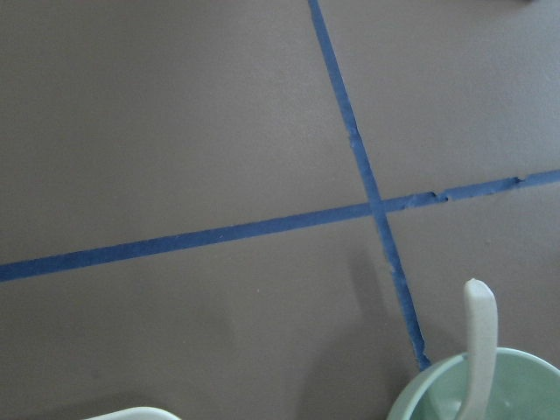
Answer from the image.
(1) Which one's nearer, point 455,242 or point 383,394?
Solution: point 383,394
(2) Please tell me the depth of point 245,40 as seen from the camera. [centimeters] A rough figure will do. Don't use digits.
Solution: thirty-one centimetres
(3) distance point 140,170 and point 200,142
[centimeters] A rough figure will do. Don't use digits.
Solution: four centimetres
